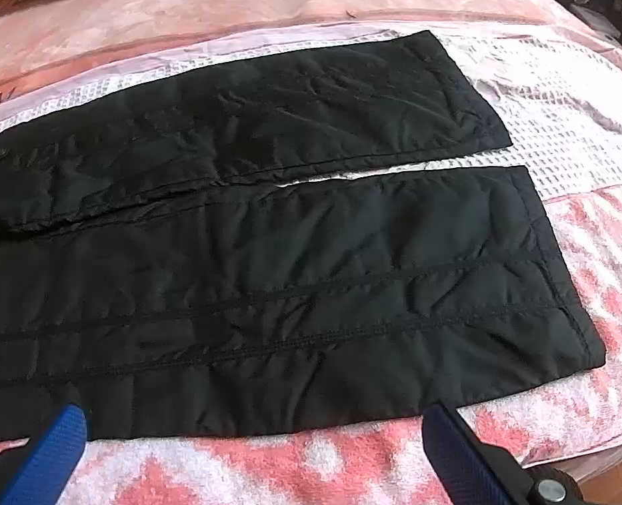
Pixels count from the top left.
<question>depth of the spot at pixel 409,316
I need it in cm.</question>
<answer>26.5</answer>
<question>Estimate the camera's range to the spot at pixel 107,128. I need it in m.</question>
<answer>0.372</answer>
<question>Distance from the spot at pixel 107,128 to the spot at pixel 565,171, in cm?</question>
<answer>47.2</answer>
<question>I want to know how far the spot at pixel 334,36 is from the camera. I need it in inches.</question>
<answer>19.3</answer>
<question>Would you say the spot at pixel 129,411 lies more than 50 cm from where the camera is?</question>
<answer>nope</answer>
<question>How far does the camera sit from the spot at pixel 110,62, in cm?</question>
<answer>48.8</answer>
